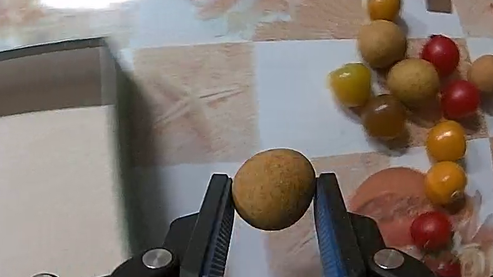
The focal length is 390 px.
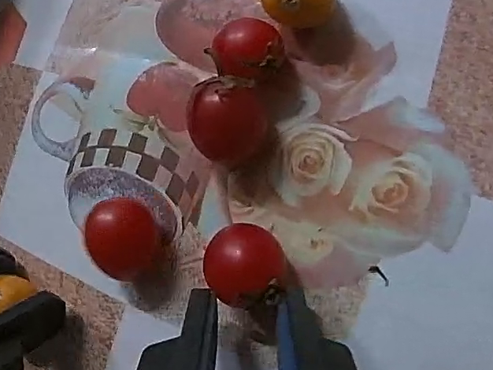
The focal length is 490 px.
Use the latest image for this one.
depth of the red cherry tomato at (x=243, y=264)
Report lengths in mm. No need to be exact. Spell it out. one hundred fifteen millimetres
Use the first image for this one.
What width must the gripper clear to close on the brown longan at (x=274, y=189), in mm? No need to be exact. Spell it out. twenty-five millimetres
